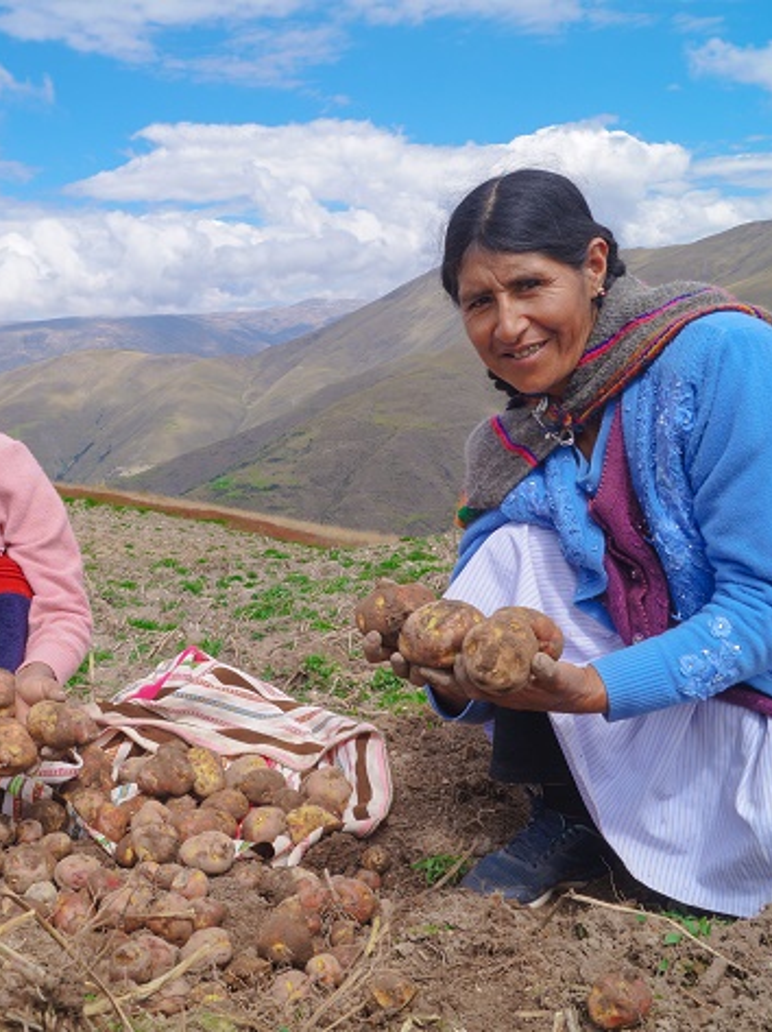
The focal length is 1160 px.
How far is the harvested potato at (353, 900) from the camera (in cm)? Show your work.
Edges: (329, 880), (375, 913)
True size ~ 6.4 cm
Size in the image = sqrt((375 - 329)**2 + (913 - 880)**2) = 57 px
Distance = focal length * true size / size in the image = 1160 * 6.4 / 57 = 130.2 cm
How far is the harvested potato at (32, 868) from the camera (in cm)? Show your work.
Edges: (3, 869), (52, 869)
True size ~ 5.9 cm
Size in the image = 52 - 3 = 49 px
Distance = focal length * true size / size in the image = 1160 * 5.9 / 49 = 139.7 cm
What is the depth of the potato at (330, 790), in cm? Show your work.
Edges: (303, 778), (351, 798)
True size ~ 6.9 cm
Size in the image = sqrt((351 - 303)**2 + (798 - 778)**2) = 52 px
Distance = focal length * true size / size in the image = 1160 * 6.9 / 52 = 153.9 cm
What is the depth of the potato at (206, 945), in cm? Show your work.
Edges: (181, 950), (233, 950)
True size ~ 5.7 cm
Size in the image = 233 - 181 = 52 px
Distance = focal length * true size / size in the image = 1160 * 5.7 / 52 = 127.2 cm
